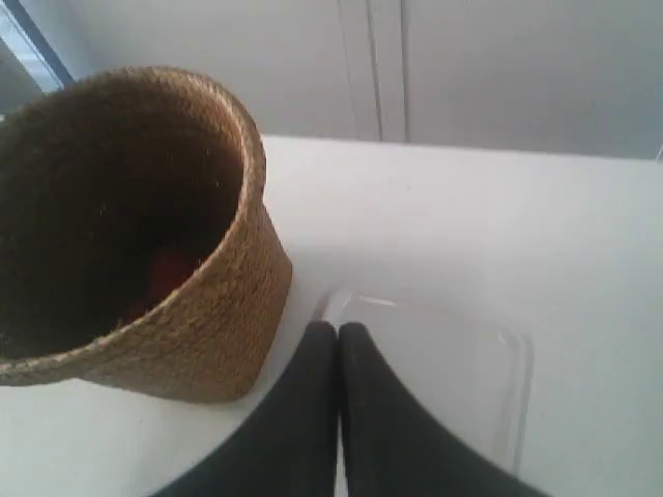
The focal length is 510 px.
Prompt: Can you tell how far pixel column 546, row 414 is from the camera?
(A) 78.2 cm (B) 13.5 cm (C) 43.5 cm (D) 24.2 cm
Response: C

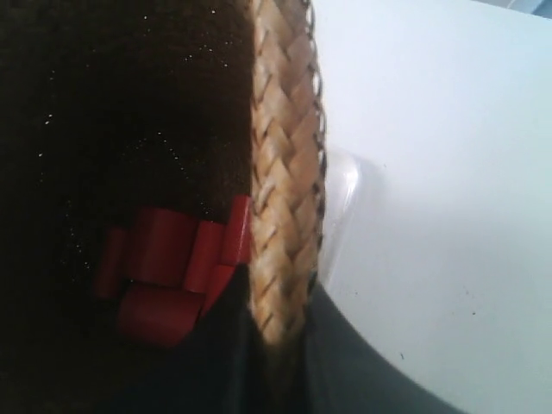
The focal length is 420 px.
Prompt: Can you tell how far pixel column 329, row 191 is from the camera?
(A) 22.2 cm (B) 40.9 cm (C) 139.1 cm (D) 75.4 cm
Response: B

